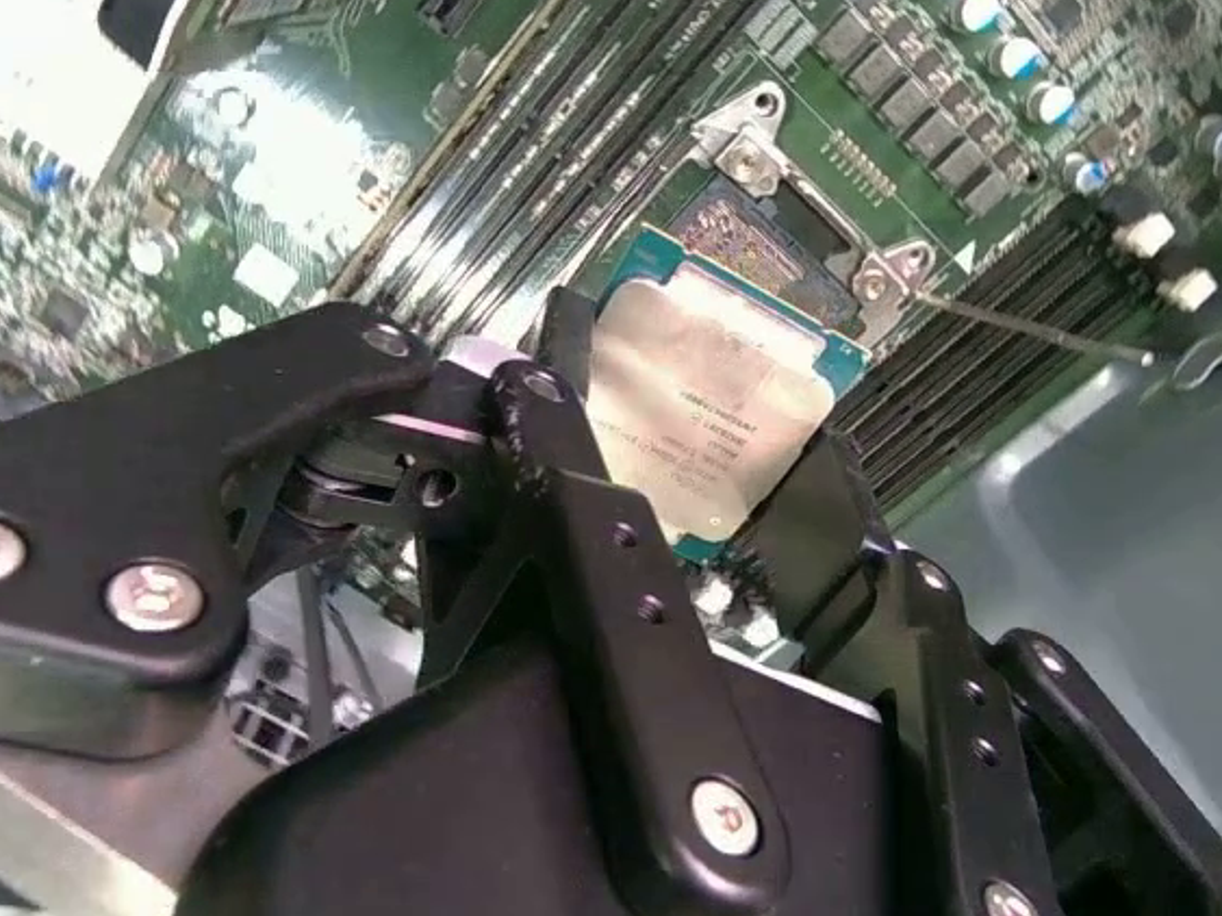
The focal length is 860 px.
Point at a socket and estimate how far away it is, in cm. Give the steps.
Pixel: (782, 235)
Endpoints: (688, 202), (856, 302)
Span in the image = sqrt((856 - 688)^2 + (302 - 202)^2) = 196 px
True span: about 5.1 cm
Distance from the camera = focal length * true span / span in the image = 860 * 5.1 / 196 = 22.4 cm
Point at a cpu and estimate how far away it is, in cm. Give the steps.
Pixel: (708, 415)
Endpoints: (593, 330), (795, 457)
Span in the image = sqrt((795 - 593)^2 + (457 - 330)^2) = 239 px
True span: about 4.1 cm
Distance from the camera = focal length * true span / span in the image = 860 * 4.1 / 239 = 14.8 cm
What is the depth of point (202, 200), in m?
0.214
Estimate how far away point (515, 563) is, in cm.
9.0
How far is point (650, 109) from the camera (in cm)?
20.2
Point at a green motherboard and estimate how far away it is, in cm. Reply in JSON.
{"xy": [270, 172], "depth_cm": 21.0}
